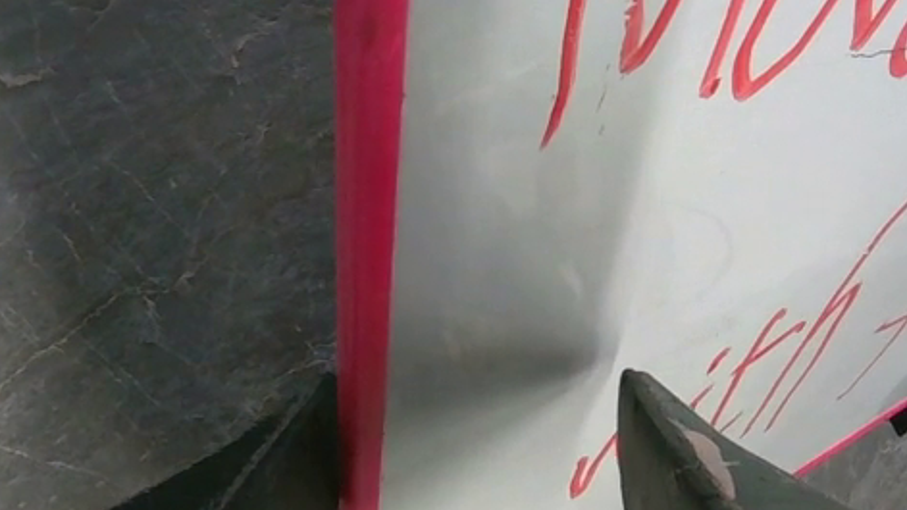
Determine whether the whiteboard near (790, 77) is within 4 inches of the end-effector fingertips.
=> Yes.
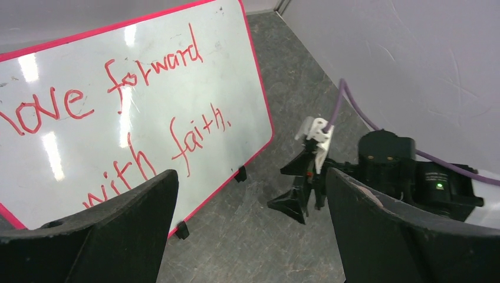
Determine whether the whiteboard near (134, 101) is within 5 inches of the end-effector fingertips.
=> No.
